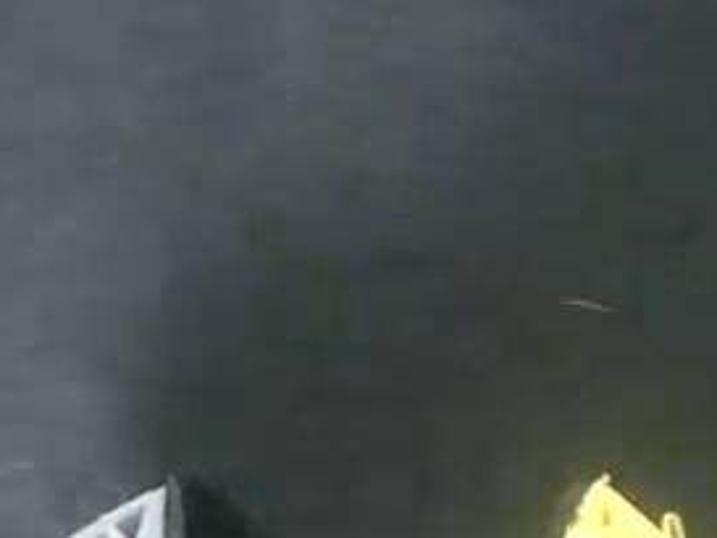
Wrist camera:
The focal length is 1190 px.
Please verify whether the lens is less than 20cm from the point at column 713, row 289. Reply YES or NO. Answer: YES
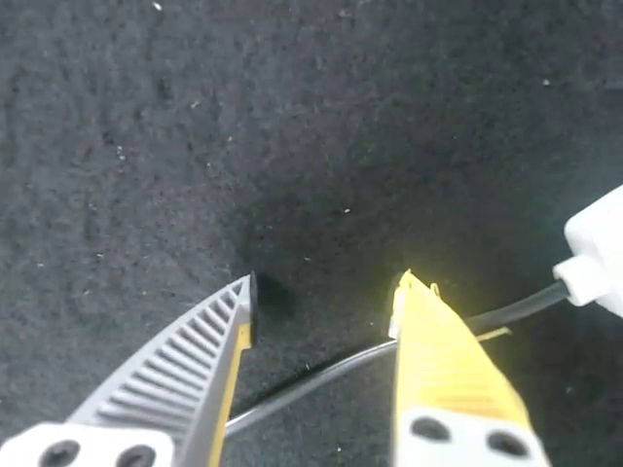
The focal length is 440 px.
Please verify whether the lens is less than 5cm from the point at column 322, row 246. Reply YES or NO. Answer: NO
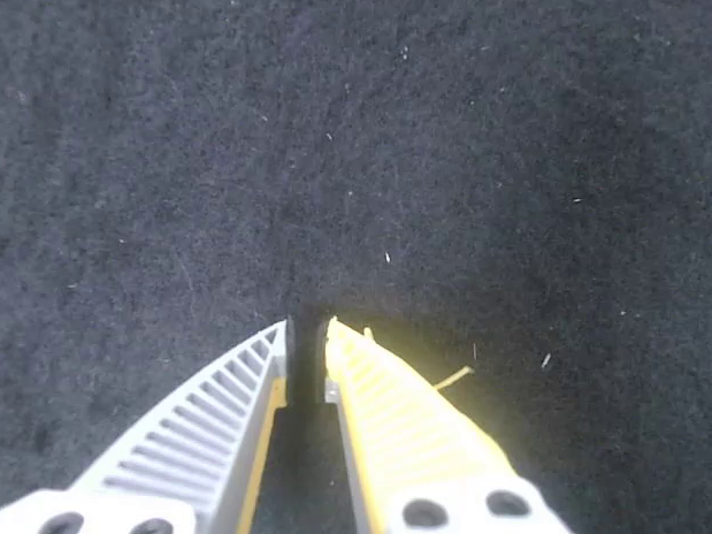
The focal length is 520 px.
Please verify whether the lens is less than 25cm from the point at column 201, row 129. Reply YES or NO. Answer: YES
